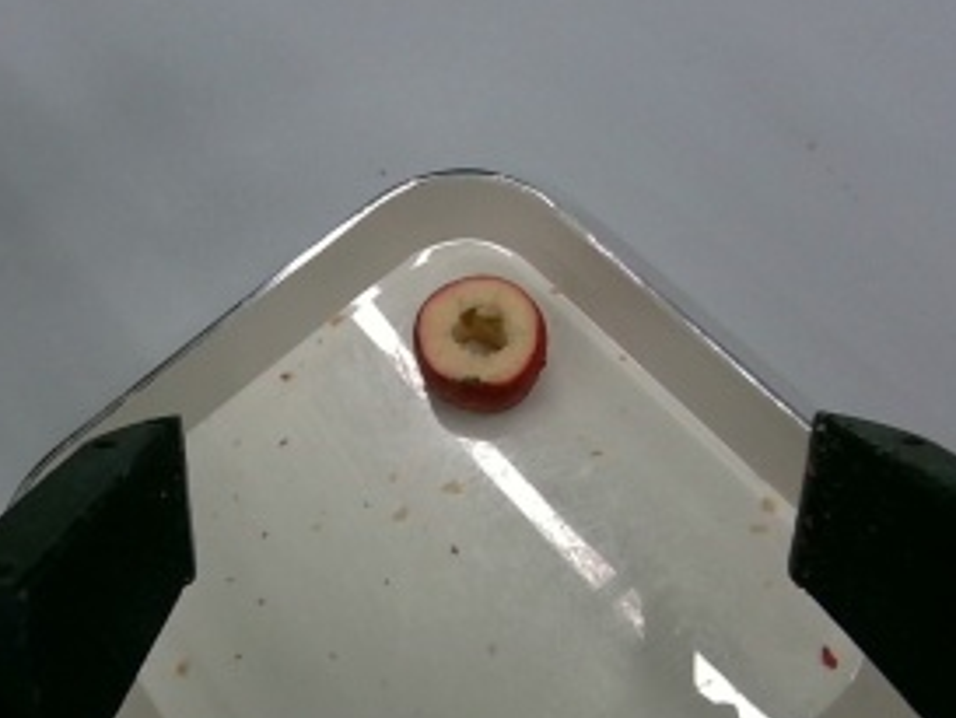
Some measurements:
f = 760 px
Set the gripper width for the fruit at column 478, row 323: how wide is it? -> 0.027 meters
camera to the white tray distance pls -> 0.157 meters
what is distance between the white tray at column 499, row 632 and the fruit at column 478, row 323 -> 0.065 meters
